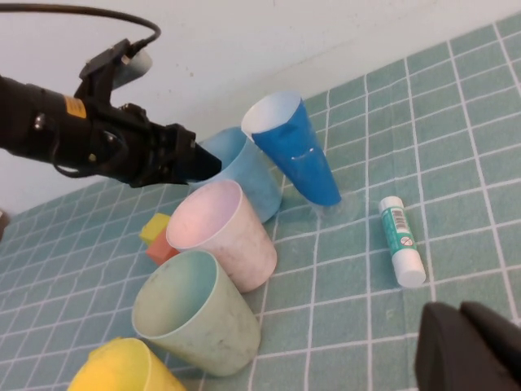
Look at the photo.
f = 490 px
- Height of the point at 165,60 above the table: 12.4 cm
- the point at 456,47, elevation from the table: 0.0 cm
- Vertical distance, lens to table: 31.4 cm
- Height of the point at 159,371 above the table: 7.3 cm
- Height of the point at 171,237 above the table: 8.1 cm
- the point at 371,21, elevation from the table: 5.7 cm
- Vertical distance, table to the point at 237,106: 2.6 cm
